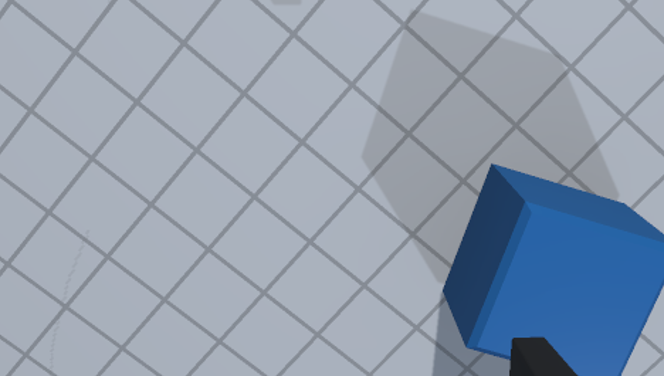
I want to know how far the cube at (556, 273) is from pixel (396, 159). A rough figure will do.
4 cm
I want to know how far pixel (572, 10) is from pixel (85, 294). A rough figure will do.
13 cm
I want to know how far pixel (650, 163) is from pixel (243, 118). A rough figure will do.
9 cm
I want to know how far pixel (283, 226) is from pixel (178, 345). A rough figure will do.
4 cm
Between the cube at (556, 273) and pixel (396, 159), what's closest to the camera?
the cube at (556, 273)
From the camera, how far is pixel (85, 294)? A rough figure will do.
19 cm
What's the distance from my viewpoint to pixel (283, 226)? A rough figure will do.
19 cm
